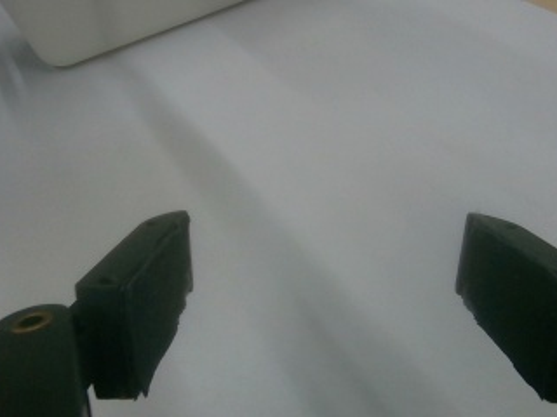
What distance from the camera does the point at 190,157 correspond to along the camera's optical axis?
240 mm

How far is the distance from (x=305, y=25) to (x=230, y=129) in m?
0.14

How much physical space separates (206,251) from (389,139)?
0.13 metres

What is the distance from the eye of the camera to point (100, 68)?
0.30 m

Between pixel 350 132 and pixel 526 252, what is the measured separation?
180 millimetres

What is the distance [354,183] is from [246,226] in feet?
0.22

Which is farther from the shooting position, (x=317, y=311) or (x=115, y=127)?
(x=115, y=127)

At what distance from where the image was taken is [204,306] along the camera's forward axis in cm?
18.1

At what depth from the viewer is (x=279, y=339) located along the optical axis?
169 millimetres

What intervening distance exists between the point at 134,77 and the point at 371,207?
0.686 feet

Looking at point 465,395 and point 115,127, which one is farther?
point 115,127

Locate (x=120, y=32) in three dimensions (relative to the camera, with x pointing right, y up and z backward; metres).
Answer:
(-0.125, 0.141, -0.304)

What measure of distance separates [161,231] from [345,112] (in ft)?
0.64

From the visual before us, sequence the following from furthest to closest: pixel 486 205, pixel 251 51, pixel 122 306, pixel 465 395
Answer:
1. pixel 251 51
2. pixel 486 205
3. pixel 465 395
4. pixel 122 306

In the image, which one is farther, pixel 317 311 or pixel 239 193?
pixel 239 193

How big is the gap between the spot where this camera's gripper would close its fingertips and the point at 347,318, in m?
0.08

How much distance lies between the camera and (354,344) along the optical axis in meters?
0.17

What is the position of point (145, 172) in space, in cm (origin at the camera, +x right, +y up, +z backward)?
(-8.1, 2.2, -23.4)

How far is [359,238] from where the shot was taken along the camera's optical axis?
19.6 cm

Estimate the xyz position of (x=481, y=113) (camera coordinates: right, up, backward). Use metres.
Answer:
(0.133, 0.062, -0.243)

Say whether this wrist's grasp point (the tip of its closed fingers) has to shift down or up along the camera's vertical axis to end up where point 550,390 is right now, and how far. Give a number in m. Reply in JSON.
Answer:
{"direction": "down", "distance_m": 0.026}

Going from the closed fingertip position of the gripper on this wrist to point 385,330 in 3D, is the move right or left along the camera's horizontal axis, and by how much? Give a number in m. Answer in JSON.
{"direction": "right", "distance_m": 0.036}

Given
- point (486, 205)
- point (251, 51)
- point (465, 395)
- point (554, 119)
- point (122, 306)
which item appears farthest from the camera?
point (251, 51)

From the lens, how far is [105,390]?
0.07 m

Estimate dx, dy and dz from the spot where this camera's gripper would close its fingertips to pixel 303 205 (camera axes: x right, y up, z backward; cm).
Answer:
(0.2, 0.8, -9.9)

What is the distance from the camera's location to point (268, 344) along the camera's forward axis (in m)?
0.17

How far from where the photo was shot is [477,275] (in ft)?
0.28
